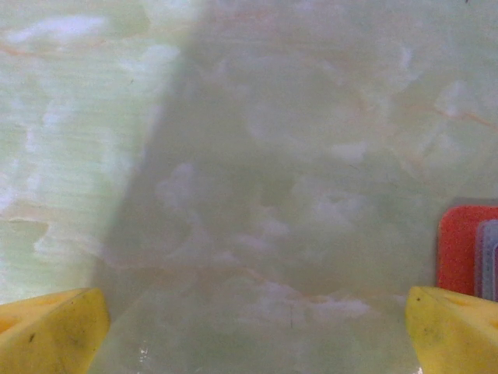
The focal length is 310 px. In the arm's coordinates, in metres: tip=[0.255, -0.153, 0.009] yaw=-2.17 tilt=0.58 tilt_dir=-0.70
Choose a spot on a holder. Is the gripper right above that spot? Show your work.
Holder: at (467, 249)
Going straight down, the gripper lands at: (252, 282)
Offset right in the image ≈ 0.068 m
Offset up in the image ≈ 0.010 m
Image right, in the arm's axes = (cos(yaw), sin(yaw)) = (cos(-2.17), sin(-2.17)) = (-0.564, -0.826)
Image up, in the arm's axes = (-sin(yaw), cos(yaw)) = (0.826, -0.564)
Move = offset right * image right + offset up * image up = 0.068 * (-0.564, -0.826) + 0.010 * (0.826, -0.564) = (-0.030, -0.062) m
Target = tip + move = (0.255, -0.153) + (-0.030, -0.062) = (0.225, -0.215) m
Distance to move = sqrt((-0.030)^2 + (-0.062)^2) = 0.069 m
Lined up (within 0.02 m)? 0.069 >= 0.02, so no
